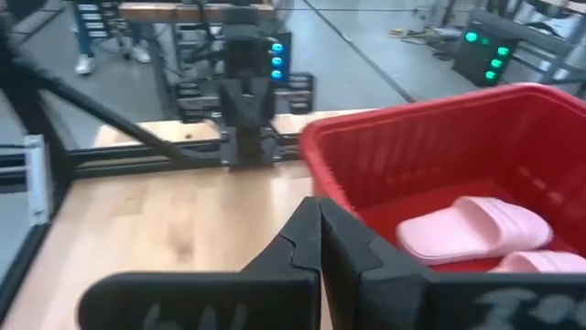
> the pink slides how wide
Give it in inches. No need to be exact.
4 inches
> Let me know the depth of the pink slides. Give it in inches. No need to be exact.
19 inches
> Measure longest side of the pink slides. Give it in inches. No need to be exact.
10 inches
